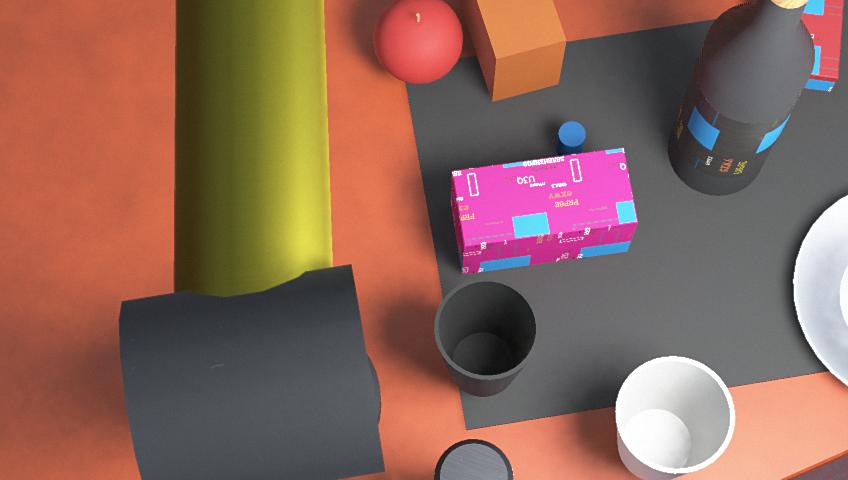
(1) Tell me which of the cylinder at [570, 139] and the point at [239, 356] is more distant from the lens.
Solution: The cylinder at [570, 139]
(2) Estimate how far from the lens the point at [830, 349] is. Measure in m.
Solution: 1.27 m
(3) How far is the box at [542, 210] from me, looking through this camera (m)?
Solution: 1.25 m
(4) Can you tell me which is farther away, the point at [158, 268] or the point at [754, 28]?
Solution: The point at [158, 268]
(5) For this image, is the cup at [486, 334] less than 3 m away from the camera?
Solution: Yes
